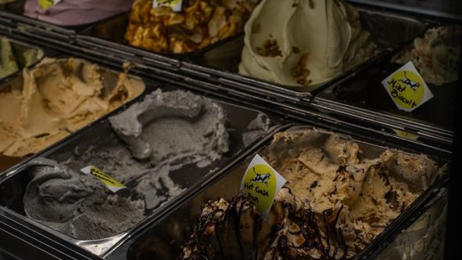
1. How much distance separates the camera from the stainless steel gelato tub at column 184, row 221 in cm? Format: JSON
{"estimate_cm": 112.6}
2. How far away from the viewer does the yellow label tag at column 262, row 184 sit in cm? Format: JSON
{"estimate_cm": 108.4}
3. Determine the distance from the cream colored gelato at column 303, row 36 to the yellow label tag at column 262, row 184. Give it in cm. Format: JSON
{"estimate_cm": 35.3}
